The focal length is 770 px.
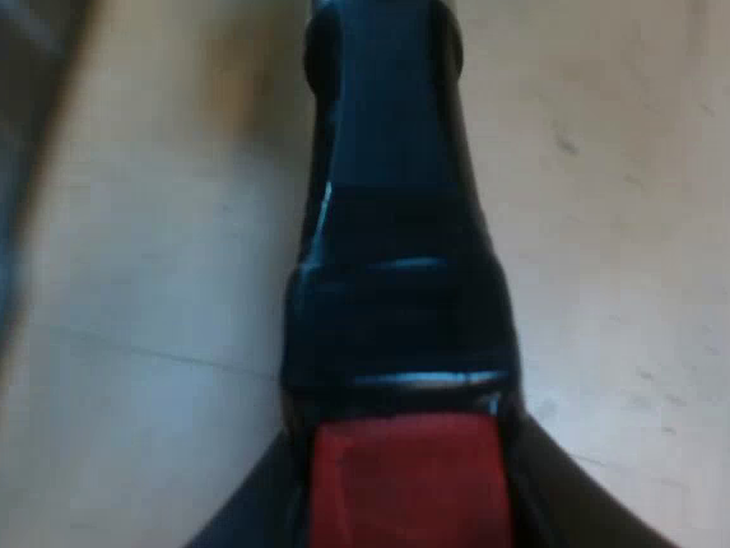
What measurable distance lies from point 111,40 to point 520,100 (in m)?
0.14

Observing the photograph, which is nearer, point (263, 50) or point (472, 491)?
point (472, 491)

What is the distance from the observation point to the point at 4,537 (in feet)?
0.71

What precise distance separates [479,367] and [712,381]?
0.567 feet

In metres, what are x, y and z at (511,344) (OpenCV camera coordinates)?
(0.017, 0.008, 0.088)

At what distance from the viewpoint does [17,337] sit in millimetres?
229

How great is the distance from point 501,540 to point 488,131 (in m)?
0.19

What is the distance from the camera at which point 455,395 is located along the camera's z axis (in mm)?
84

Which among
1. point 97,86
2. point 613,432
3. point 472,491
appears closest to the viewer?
point 472,491

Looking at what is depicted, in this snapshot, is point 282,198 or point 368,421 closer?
point 368,421

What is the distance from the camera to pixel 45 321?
23.2 centimetres

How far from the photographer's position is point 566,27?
263 mm

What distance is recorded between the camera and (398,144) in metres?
0.10

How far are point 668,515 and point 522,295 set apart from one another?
74 millimetres

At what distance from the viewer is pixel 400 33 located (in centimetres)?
11.6

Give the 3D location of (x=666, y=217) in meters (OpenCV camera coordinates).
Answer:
(0.095, -0.018, 0.245)

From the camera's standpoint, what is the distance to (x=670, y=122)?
254 mm

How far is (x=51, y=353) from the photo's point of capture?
22.9 centimetres

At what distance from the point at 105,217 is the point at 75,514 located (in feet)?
0.29

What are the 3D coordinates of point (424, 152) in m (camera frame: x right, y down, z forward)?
(0.008, -0.016, 0.103)

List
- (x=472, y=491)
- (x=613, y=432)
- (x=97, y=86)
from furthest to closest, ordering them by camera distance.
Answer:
(x=97, y=86) → (x=613, y=432) → (x=472, y=491)

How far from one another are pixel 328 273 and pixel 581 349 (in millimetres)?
158

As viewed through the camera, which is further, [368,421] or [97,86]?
[97,86]
